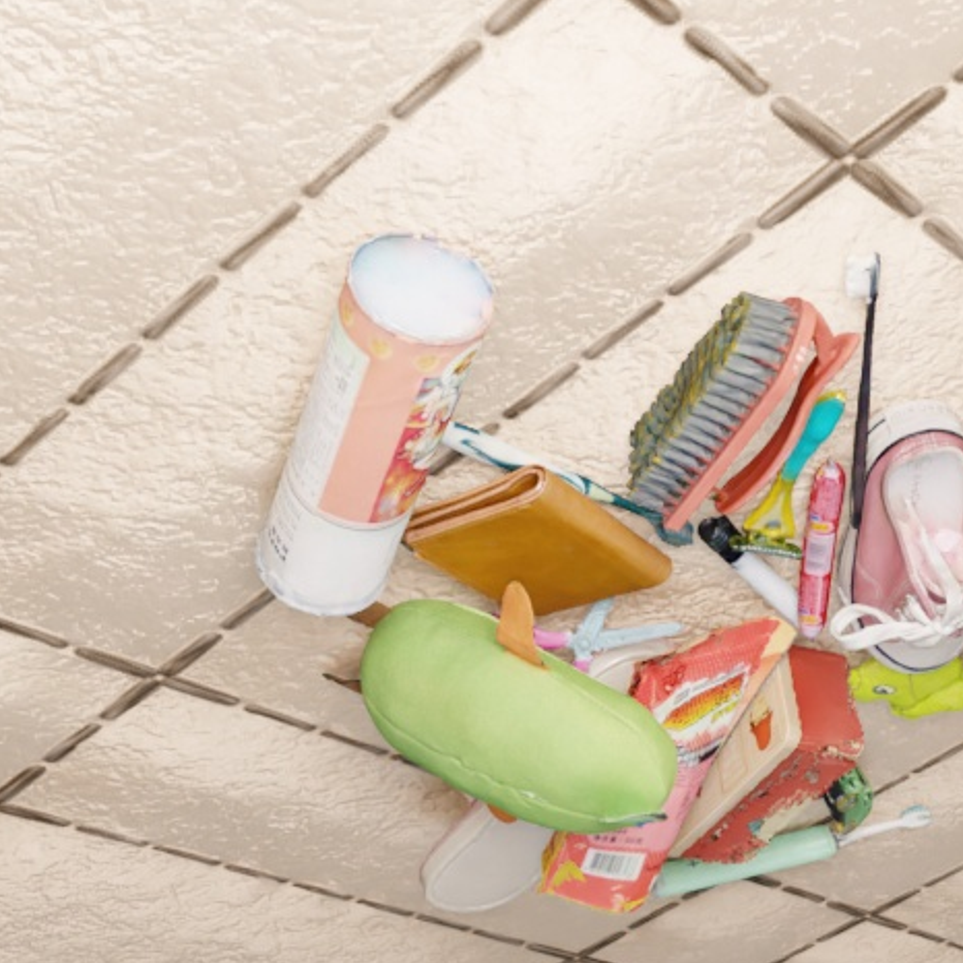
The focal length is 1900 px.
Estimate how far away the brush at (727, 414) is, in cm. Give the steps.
Edge pixels: (812, 304), (651, 519)
True size across the line of sight ≈ 13.8 cm
Apparent size = sqrt((812 - 651)^2 + (519 - 304)^2) = 269 px
Distance from the camera = focal length * true size / apparent size = 1900 * 13.8 / 269 = 97.5 cm
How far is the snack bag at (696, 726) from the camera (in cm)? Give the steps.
Edge pixels: (747, 620), (587, 907)
True size across the line of sight ≈ 20.3 cm
Apparent size = sqrt((747 - 587)^2 + (907 - 620)^2) = 329 px
Distance from the camera = focal length * true size / apparent size = 1900 * 20.3 / 329 = 117.2 cm
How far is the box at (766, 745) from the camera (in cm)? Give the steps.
Edge pixels: (841, 653), (708, 861)
True size across the line of sight ≈ 16.4 cm
Apparent size = sqrt((841 - 708)^2 + (861 - 653)^2) = 247 px
Distance from the camera = focal length * true size / apparent size = 1900 * 16.4 / 247 = 126.2 cm
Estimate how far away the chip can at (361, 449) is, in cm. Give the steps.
Edge pixels: (438, 240), (312, 615)
True size across the line of sight ≈ 19.3 cm
Apparent size = sqrt((438 - 312)^2 + (615 - 240)^2) = 396 px
Distance from the camera = focal length * true size / apparent size = 1900 * 19.3 / 396 = 92.6 cm
